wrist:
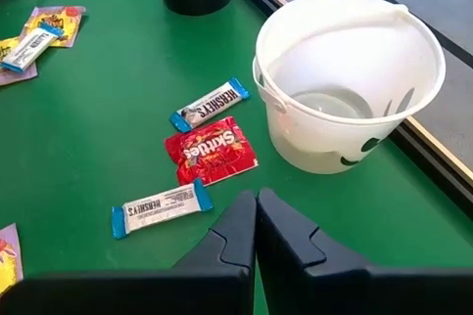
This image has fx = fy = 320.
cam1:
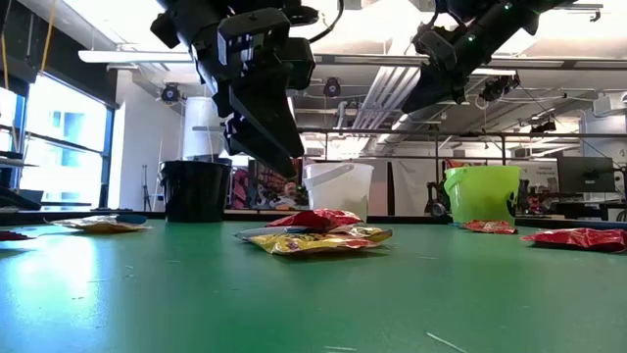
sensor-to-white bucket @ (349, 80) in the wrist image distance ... 35.2 cm
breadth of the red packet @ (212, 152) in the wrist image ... 7.9 cm
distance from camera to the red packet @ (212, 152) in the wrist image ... 33.4 cm
